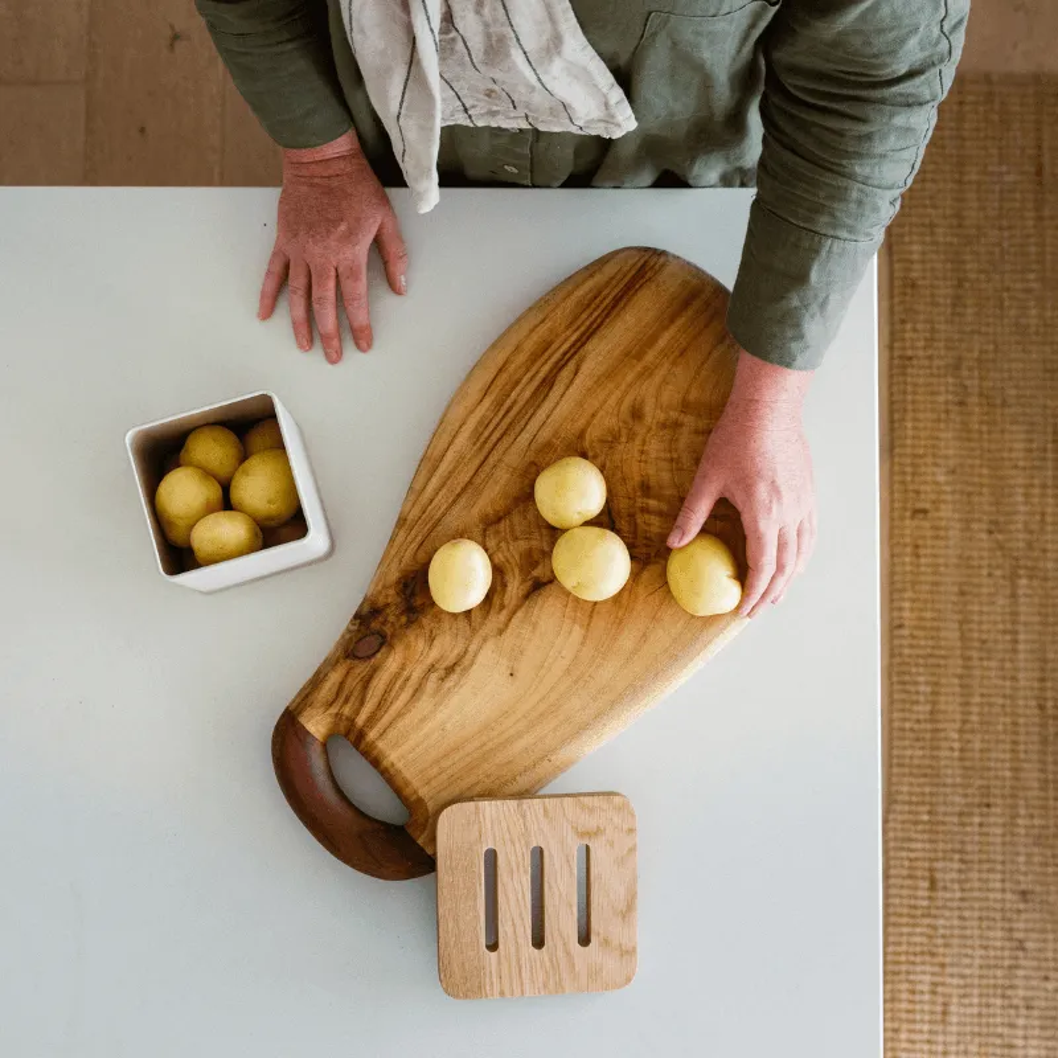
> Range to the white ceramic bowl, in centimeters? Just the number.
118.3
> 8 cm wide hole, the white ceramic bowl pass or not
Nope
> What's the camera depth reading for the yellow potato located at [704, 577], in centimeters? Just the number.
118.3
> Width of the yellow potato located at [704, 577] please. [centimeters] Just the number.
6.1
